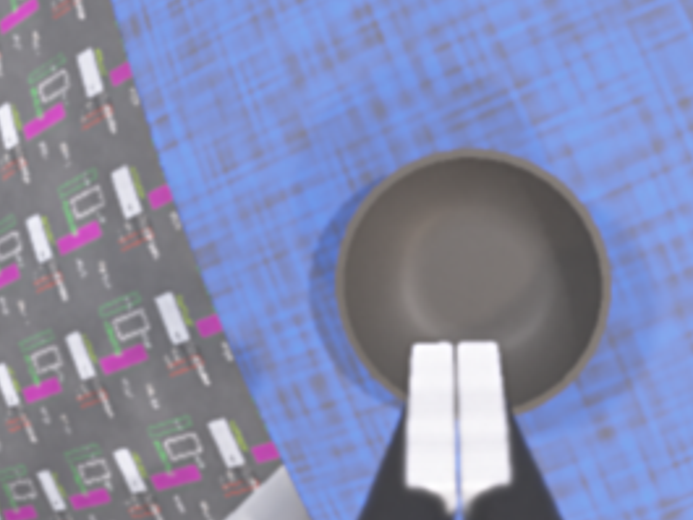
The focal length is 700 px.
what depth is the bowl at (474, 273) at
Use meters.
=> 0.249 m, roughly.
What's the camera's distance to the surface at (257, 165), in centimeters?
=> That's 27.4 cm.
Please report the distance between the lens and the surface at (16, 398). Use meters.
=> The camera is 1.401 m from the surface at (16, 398).
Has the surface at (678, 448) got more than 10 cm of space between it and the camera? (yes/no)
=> yes
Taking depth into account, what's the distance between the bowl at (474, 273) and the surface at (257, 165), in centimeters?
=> Roughly 9.4 cm in a straight line.
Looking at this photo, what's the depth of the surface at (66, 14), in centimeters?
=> I'd estimate 126.8 cm.
